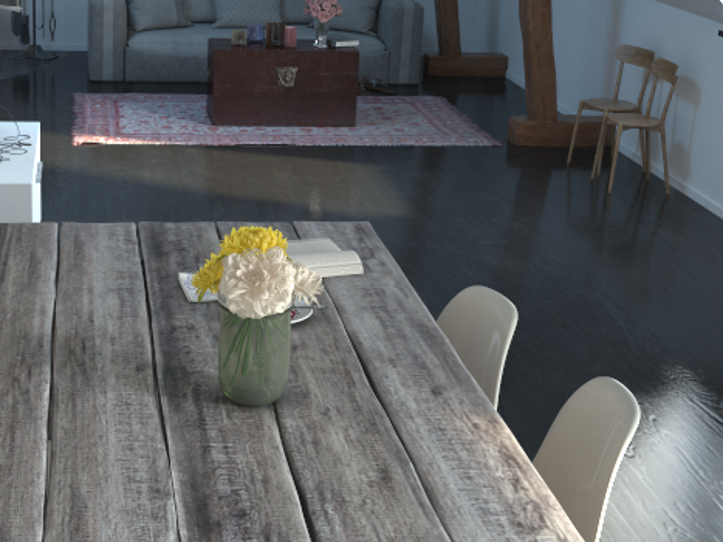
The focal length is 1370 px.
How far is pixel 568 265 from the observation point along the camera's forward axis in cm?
632

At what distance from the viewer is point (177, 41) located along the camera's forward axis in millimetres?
9780

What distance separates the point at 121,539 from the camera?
2.26m

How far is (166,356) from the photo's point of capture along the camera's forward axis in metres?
3.00

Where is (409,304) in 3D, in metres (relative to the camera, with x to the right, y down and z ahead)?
(0.12, 0.08, 3.42)

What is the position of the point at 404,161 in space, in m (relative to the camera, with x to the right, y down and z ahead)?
(0.25, -0.63, 7.97)

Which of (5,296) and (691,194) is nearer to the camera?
(5,296)

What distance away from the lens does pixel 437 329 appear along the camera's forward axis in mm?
3273

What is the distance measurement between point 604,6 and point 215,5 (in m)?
3.00

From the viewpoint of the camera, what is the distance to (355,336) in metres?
3.20

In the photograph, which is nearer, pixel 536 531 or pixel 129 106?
pixel 536 531

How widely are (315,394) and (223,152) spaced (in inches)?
205

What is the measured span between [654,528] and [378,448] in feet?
5.51

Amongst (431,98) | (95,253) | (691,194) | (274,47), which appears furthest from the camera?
(431,98)

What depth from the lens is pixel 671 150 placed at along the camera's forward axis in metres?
7.81

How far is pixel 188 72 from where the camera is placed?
9794 millimetres

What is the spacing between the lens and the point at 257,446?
8.60 feet

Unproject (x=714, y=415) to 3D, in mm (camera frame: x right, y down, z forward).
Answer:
(1197, 490, 4853)

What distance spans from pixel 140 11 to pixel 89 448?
7.70 m

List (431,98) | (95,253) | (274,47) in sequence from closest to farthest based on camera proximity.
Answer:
(95,253) < (274,47) < (431,98)

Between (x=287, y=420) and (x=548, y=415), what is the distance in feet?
7.12

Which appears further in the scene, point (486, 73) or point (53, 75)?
point (486, 73)

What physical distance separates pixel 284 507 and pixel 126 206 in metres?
4.57
